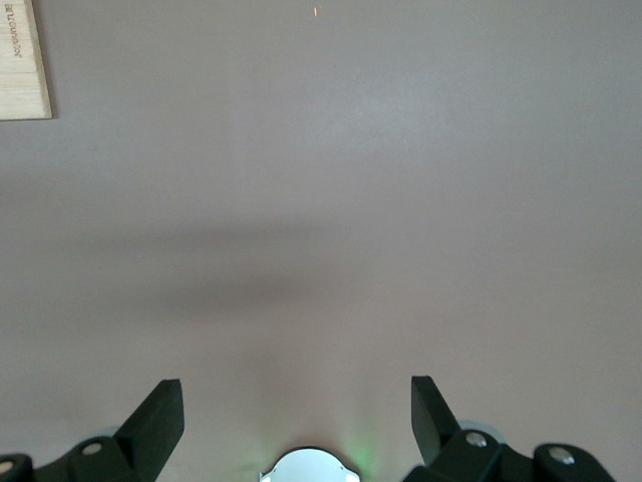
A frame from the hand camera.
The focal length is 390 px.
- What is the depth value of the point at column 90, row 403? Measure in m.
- 0.709 meters from the camera.
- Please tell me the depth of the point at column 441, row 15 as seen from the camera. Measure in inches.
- The camera is 22.2 inches from the point at column 441, row 15.
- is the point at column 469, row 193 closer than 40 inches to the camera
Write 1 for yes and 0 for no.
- 1
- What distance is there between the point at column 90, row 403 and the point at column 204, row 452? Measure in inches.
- My estimate is 9.0 inches.
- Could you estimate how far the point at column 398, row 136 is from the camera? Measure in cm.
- It's roughly 60.2 centimeters from the lens.
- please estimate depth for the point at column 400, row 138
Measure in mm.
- Close to 603 millimeters.
